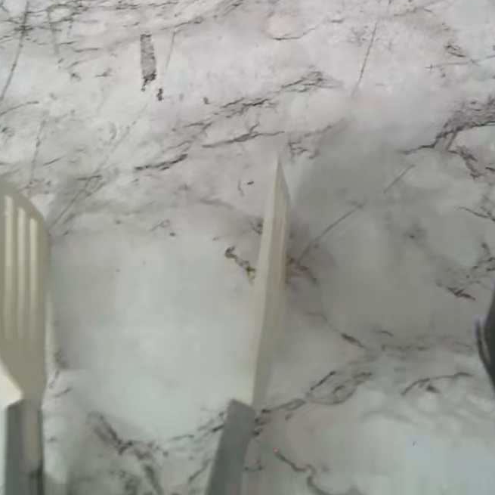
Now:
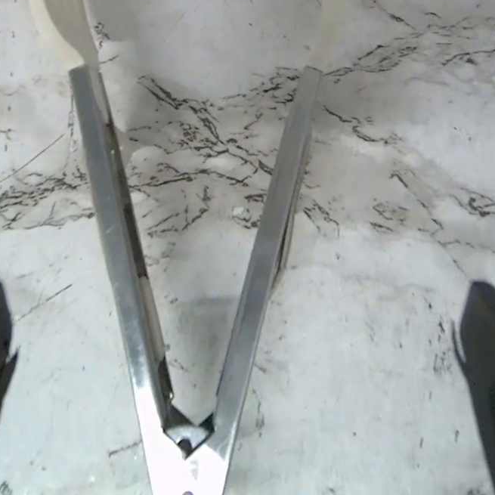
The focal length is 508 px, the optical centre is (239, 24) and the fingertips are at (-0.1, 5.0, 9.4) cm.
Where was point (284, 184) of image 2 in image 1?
out of view
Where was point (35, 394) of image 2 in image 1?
out of view
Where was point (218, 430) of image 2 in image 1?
out of view
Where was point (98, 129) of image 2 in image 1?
[21, 480]
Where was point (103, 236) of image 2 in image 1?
out of view
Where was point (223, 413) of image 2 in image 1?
out of view
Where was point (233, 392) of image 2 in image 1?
out of view
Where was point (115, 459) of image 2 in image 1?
out of view
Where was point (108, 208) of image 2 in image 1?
out of view
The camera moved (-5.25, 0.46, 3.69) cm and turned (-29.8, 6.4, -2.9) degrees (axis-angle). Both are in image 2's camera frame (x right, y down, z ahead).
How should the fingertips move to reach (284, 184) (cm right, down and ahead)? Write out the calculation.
In image 1: out of view, so can't triangulate
Depth ≈ 17.3 cm
Right of the camera ≈ 1.5 cm
Down from the camera ≈ 5.1 cm
From the fingertips = (right, down, depth) - fingertips = (1.5, 5.1, 17.3) - (-0.1, 5.0, 9.4) = (1.6, 0.1, 7.9) cm
Between the fingers? no
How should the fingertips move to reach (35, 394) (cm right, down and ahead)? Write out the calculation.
In image 1: out of view, so can't triangulate
Depth ≈ 18.9 cm
Right of the camera ≈ -7.6 cm
Down from the camera ≈ 12.9 cm
From the fingertips = (right, down, depth) - fingertips = (-7.6, 12.9, 18.9) - (-0.1, 5.0, 9.4) = (-7.5, 7.9, 9.5) cm
Between the fingers? no
